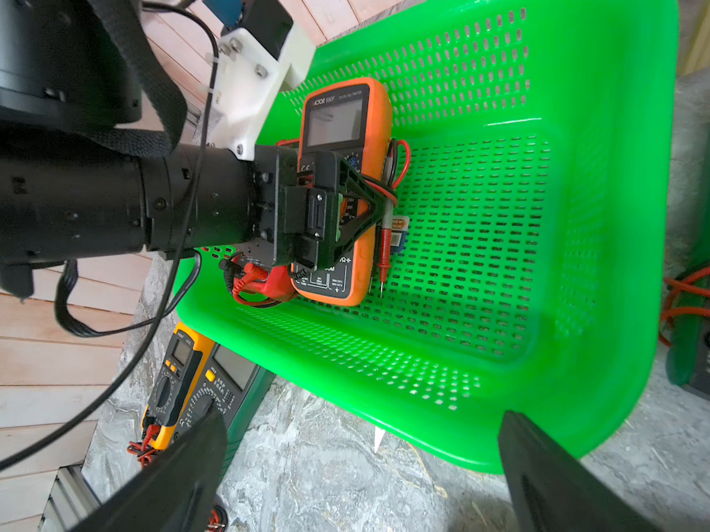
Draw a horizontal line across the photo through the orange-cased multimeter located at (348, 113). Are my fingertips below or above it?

below

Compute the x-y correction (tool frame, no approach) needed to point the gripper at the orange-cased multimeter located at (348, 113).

left 16 mm; up 80 mm

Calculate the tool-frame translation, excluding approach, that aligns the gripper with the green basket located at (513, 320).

right 107 mm; down 45 mm

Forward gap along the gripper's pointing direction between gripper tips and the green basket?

roughly 115 mm

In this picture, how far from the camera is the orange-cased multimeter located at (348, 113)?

roughly 250 mm

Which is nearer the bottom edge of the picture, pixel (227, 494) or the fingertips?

pixel (227, 494)

